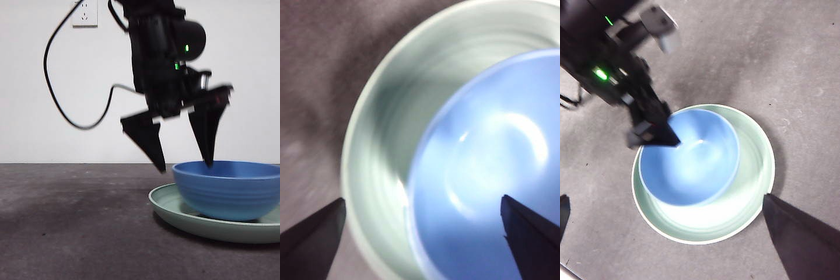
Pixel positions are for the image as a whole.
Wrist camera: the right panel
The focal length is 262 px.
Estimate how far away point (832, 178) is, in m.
0.312
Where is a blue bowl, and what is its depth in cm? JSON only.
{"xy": [690, 160], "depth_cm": 38.9}
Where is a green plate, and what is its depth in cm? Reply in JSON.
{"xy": [749, 186], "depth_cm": 34.1}
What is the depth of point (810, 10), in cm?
43.0
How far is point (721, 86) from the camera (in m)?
0.433
